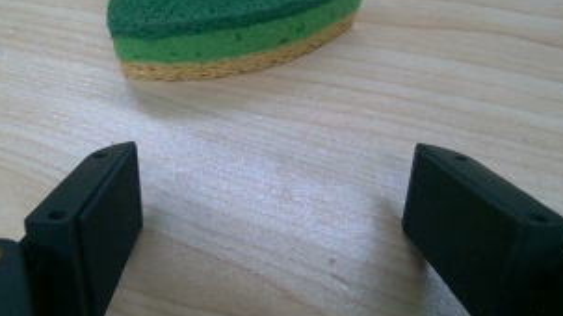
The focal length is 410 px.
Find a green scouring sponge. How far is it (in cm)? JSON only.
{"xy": [233, 2], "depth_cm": 11.1}
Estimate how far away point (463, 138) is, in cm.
12.2
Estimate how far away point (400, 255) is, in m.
0.10
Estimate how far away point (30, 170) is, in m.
0.12
